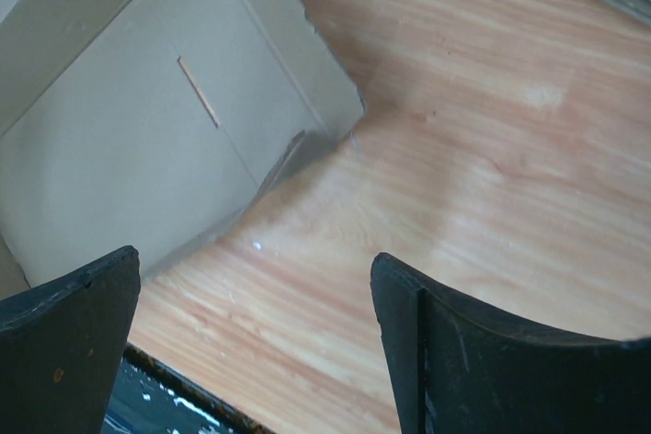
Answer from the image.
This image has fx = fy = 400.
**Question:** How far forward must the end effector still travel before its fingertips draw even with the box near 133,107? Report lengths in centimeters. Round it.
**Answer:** About 18 centimeters

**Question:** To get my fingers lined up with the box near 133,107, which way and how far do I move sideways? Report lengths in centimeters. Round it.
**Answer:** Left by 10 centimeters

